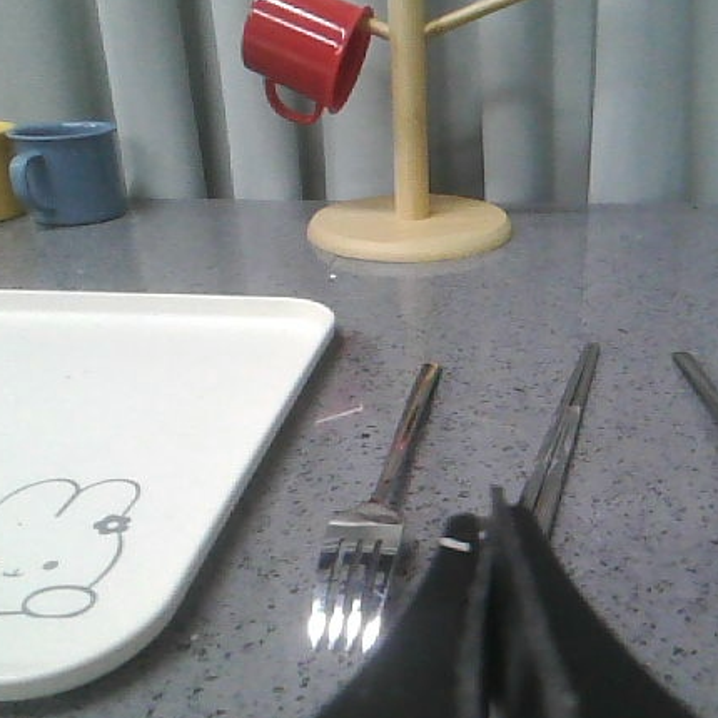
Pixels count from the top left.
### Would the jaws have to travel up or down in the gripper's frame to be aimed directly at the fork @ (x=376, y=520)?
down

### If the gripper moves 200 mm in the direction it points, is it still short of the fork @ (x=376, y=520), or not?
nope

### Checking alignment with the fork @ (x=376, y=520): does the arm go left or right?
left

